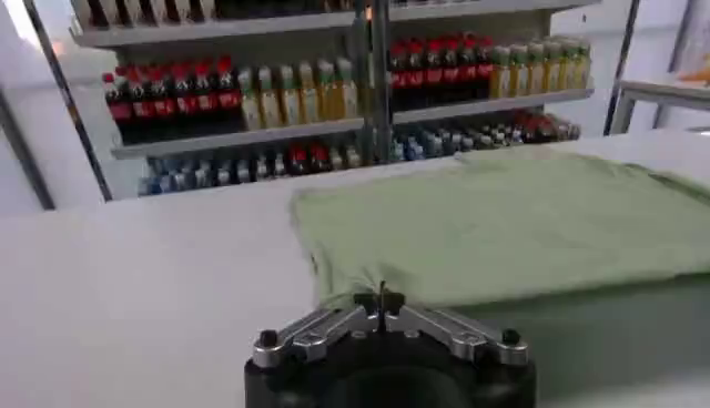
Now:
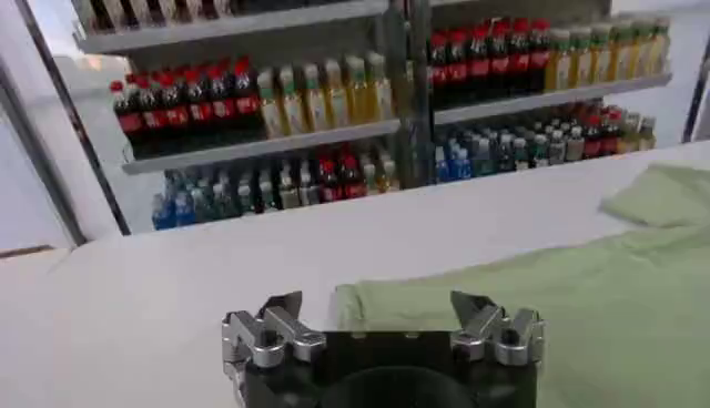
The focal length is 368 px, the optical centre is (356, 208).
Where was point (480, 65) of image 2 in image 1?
[434, 74]
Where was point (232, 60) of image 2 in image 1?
[215, 59]
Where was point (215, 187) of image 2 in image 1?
[197, 173]
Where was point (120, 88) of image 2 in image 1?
[111, 79]
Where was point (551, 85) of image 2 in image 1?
[494, 94]
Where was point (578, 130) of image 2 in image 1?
[518, 133]
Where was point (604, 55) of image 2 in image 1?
[538, 70]
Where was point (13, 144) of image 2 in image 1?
out of view
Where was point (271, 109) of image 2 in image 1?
[250, 104]
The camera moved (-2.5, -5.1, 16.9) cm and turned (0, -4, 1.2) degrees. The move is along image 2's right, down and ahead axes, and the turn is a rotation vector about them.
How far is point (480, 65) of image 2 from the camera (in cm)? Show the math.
Match in image 1: (434, 74)
Lens distortion: small
Corrected for the turn = (434, 74) rotated by (0, 4, -1.2) degrees = (458, 70)
Shift in x = 458 - 480 = -22 px
Pixels from centre = 458 - 356 = 102 px
Depth = (focal length * move right - pixels from centre * move ahead) / shift = (368 * (-2.5) - 102 * 16.9) / (-22) = (-920 - 1723.8) / (-22) = -2643.8 / (-22) = 120.2 cm
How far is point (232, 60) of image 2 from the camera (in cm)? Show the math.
Match in image 1: (215, 59)
Lens distortion: small
Corrected for the turn = (215, 59) rotated by (0, 4, -1.2) degrees = (241, 65)
Shift in x = 241 - 232 = 9 px, too small to triangulate
Depth by eye ≈ 127.9 cm
